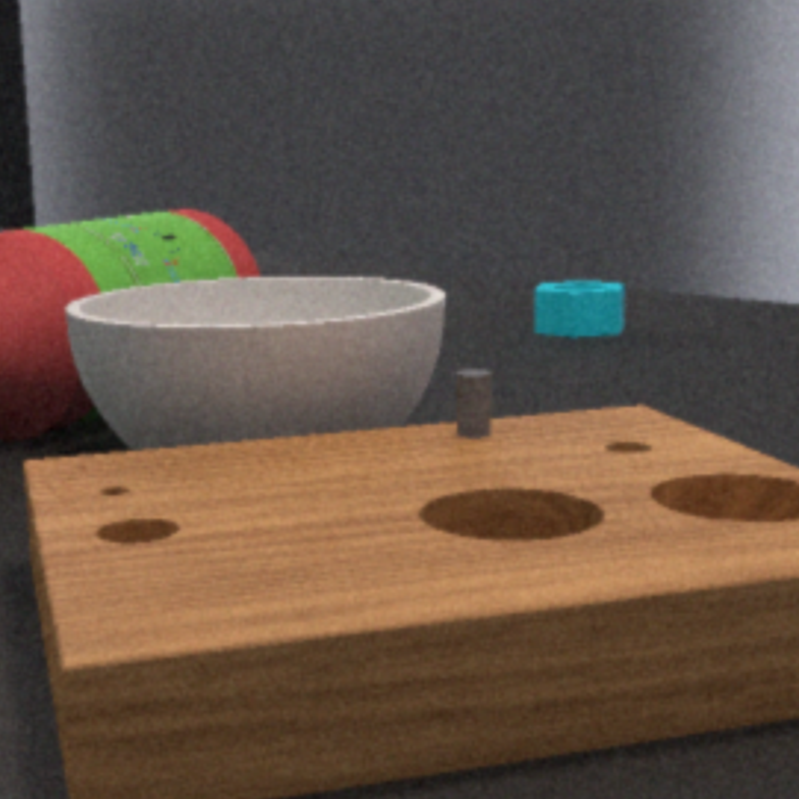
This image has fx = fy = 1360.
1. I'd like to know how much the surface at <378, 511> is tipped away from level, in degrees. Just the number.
0
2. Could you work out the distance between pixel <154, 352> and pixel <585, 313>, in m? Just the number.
0.316
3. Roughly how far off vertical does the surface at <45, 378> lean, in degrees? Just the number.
17
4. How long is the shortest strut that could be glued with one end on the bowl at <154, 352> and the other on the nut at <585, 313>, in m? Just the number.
0.205
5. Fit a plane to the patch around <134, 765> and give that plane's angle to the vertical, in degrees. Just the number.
0
